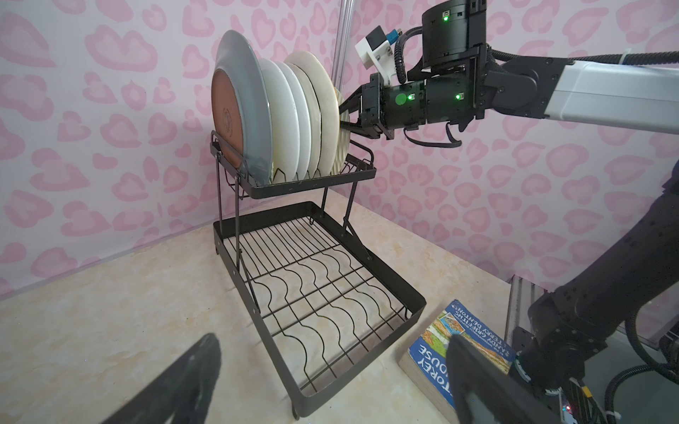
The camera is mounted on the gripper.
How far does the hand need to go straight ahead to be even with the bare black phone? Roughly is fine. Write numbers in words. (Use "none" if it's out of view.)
none

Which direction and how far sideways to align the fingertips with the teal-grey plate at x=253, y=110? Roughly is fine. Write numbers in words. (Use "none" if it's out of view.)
Left nine centimetres

